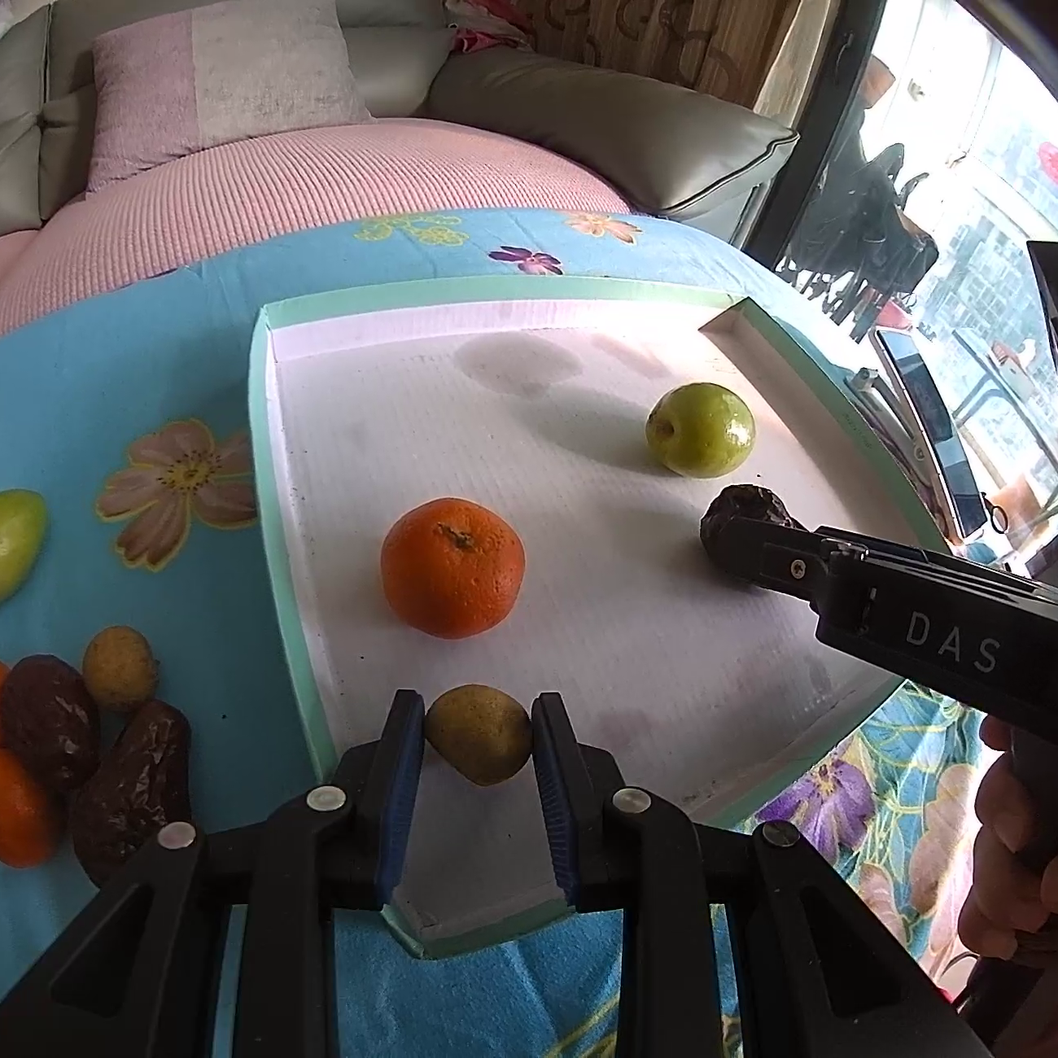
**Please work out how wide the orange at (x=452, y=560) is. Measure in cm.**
3.8

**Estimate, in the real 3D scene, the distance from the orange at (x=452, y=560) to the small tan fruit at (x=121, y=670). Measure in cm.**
9.5

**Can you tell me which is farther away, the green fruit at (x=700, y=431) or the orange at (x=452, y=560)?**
green fruit

